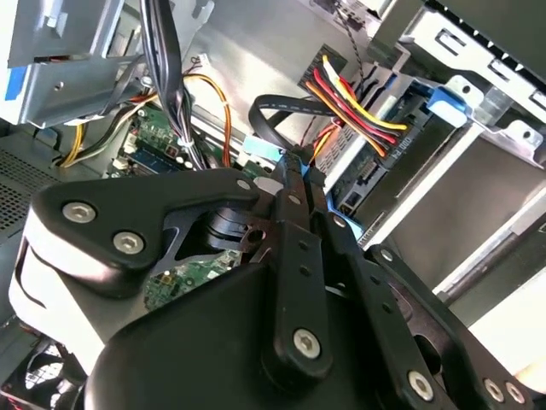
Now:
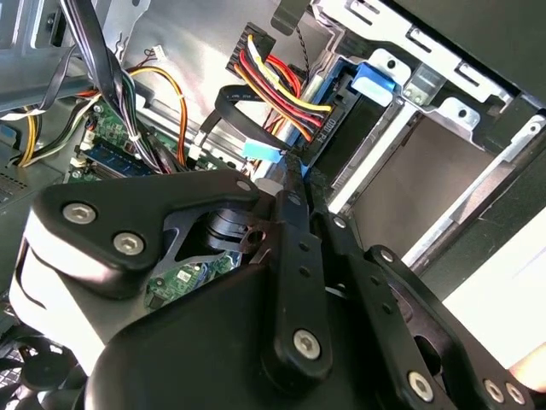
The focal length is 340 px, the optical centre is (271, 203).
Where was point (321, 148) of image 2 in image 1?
[393, 163]
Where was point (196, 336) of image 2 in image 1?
on the gripper
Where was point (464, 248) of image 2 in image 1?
[522, 257]
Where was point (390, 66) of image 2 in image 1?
[465, 91]
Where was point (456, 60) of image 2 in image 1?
[531, 88]
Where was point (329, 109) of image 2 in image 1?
[405, 128]
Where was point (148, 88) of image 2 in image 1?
[191, 94]
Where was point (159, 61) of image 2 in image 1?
[204, 69]
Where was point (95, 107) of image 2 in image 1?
[139, 111]
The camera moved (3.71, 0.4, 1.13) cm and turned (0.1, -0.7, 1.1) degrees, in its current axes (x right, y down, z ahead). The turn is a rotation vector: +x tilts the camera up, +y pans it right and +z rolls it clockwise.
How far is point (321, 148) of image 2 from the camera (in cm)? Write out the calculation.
Match in image 1: (393, 163)
Lens distortion: small
With the camera's turn undone = (393, 163) rotated by (-0.1, 0.7, -1.1) degrees = (397, 161)
Shift in x = 397 - 321 = 76 px
Pixels from centre = 397 - 271 = 126 px
Depth = (focal length · move right - pixels from centre · move ahead) / shift = (340 · 3.71 - 126 · 1.13) / 76 = (1261.4 - 142.38) / 76 = 1119.02 / 76 = 14.7 cm
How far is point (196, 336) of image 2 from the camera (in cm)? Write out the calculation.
Match in image 1: it moves with the camera, so can't triangulate
Depth by eye ≈ 6.3 cm
